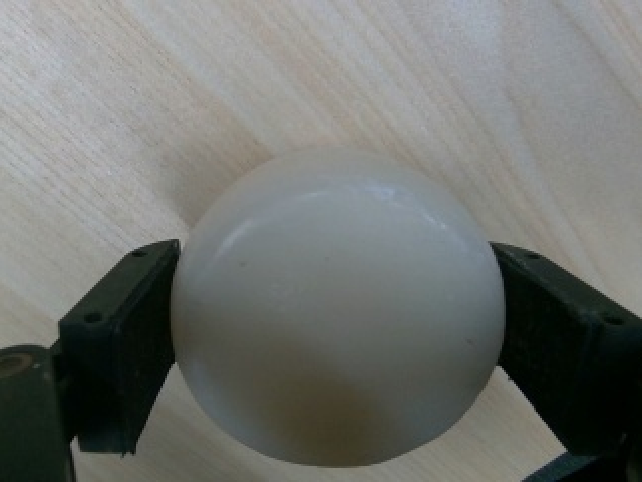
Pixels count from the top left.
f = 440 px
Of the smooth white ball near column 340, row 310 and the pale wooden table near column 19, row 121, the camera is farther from the pale wooden table.
